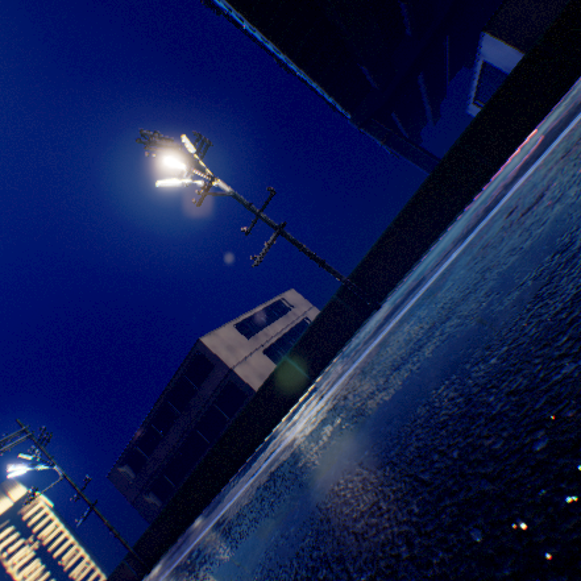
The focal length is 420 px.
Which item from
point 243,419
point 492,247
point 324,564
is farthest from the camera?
point 243,419

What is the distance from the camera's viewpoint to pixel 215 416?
97.5 ft

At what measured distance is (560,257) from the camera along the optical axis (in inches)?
68.8

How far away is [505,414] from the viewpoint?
1.17 metres

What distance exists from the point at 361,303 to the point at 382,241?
6.70 feet

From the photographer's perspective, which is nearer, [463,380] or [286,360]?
[463,380]

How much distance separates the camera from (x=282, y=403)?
602 inches

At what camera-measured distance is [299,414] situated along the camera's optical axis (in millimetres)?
8725

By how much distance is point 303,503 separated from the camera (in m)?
2.39

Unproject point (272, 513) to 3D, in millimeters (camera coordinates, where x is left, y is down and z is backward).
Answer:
(144, 1581, -3028)

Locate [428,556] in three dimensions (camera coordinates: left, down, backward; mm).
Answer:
(-295, 579, -970)

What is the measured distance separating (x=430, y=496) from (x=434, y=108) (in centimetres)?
8527

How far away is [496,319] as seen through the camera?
187 centimetres

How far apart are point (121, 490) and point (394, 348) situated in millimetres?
36608

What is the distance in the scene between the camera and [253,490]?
535 cm

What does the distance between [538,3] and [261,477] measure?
2322 centimetres

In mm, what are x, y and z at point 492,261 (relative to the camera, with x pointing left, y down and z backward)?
(-1294, -192, -2917)

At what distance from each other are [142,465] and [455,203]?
30335 mm

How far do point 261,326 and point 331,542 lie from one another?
118 feet

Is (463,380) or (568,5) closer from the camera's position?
(463,380)

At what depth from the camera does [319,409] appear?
579 centimetres

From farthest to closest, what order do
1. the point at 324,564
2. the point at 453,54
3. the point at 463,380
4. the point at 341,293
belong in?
the point at 453,54, the point at 341,293, the point at 463,380, the point at 324,564

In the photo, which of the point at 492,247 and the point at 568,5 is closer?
the point at 492,247
